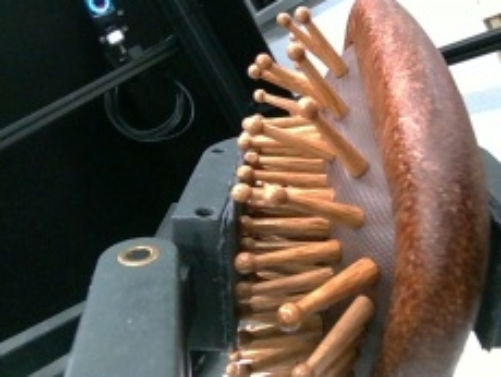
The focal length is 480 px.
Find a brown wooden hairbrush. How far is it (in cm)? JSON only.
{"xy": [423, 247], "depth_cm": 6.7}
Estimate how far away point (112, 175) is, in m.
1.336
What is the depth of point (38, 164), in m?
1.205
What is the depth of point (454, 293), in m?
0.065
